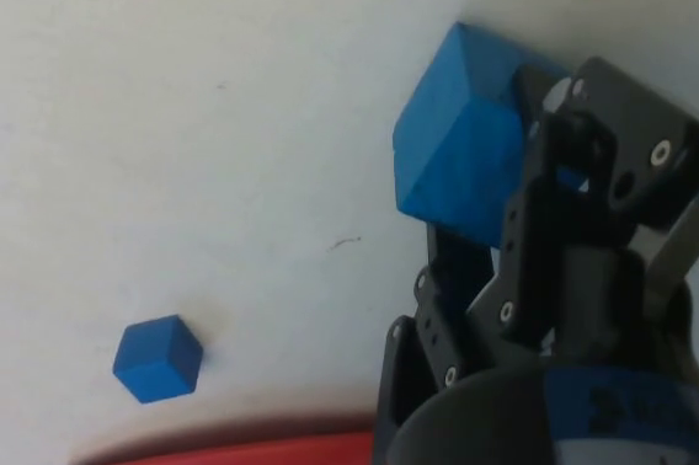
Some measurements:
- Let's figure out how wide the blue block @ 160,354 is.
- 1.7 in
